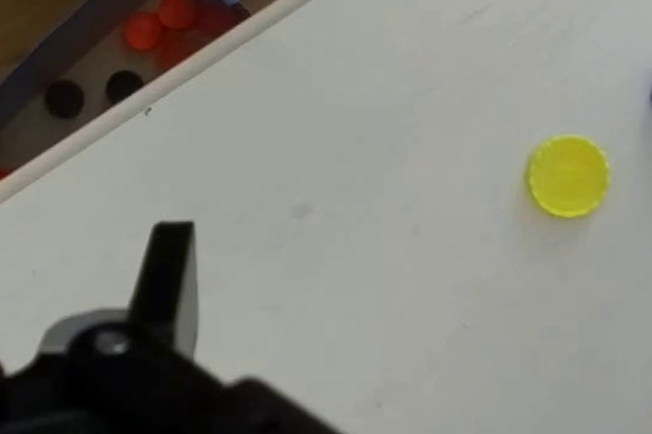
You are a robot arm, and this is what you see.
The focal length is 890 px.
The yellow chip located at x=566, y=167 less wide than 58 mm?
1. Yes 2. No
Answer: 1. Yes
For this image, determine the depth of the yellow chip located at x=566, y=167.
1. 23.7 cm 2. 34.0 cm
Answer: 2. 34.0 cm
